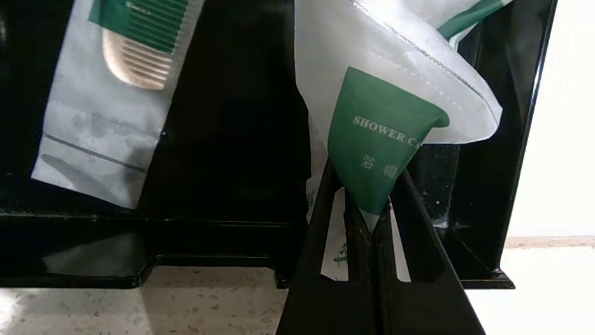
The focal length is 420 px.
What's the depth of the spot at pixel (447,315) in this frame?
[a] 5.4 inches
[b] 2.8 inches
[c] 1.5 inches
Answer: [b] 2.8 inches
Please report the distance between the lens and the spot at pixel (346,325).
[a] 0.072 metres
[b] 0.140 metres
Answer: [a] 0.072 metres
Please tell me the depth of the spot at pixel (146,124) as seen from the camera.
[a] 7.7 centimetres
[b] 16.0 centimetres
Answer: [b] 16.0 centimetres
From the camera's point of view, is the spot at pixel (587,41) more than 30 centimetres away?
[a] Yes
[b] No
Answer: [b] No
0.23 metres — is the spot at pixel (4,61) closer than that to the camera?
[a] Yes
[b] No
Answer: [a] Yes
